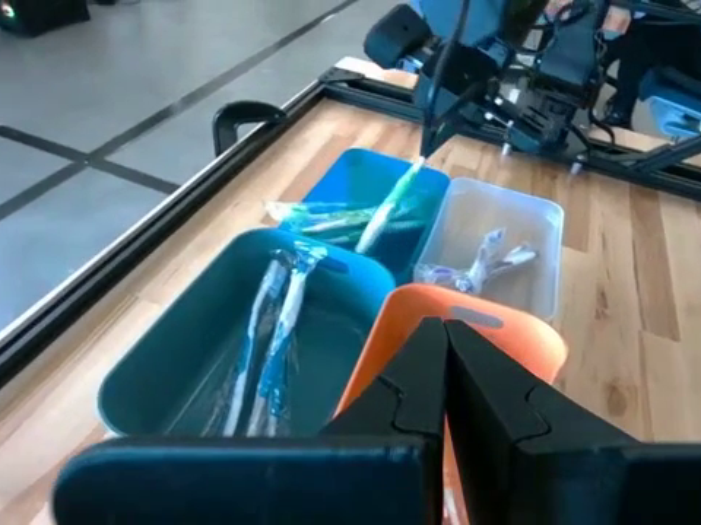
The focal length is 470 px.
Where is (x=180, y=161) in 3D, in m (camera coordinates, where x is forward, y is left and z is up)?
(2.152, 0.737, 0.444)

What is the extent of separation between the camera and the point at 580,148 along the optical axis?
2.236 feet

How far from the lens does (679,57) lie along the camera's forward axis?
1.739 metres

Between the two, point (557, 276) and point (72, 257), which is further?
point (72, 257)

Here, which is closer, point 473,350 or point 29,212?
point 473,350

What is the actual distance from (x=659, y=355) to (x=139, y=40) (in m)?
3.469

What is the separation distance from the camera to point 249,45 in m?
3.180

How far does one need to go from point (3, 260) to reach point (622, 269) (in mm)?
1825

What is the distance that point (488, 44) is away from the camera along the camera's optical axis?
369mm

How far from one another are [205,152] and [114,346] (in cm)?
193.7

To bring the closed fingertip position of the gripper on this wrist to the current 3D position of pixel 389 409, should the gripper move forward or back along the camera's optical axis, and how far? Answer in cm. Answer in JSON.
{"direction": "back", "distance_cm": 4.3}

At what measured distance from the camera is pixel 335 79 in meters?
0.796

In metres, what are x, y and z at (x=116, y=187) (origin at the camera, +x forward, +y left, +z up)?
(1.976, 0.925, 0.299)

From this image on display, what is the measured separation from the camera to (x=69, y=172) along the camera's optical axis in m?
2.034

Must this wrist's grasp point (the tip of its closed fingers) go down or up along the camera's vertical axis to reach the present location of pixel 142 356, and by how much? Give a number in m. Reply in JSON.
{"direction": "down", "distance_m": 0.044}

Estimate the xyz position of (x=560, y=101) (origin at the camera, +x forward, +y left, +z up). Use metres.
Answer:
(0.656, -0.303, 0.234)

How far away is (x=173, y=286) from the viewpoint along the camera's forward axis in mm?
474

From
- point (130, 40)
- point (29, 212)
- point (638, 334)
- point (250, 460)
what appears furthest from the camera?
point (130, 40)

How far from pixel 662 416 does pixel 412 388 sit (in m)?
0.431

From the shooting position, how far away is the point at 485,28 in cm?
33.6

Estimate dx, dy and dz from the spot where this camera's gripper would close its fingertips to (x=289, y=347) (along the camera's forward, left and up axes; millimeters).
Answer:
(295, 71, -51)

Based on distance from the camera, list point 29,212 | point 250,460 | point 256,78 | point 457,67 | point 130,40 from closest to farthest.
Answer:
point 250,460, point 457,67, point 29,212, point 256,78, point 130,40

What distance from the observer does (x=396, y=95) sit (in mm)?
789

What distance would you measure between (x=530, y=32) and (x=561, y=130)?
35.5 centimetres

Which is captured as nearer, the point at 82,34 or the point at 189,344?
the point at 189,344

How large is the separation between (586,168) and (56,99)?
263.9 cm

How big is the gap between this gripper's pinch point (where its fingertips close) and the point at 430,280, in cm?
29.7
